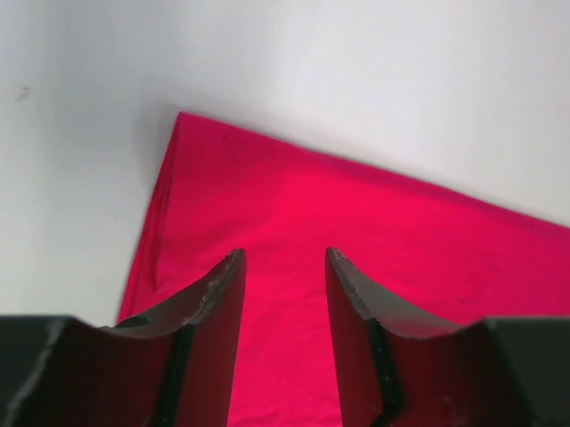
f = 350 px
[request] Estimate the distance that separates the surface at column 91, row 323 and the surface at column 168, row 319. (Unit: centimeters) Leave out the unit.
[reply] 17.4
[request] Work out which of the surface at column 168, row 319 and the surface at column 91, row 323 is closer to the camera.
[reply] surface at column 168, row 319
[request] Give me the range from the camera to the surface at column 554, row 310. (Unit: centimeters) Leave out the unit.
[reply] 35.5
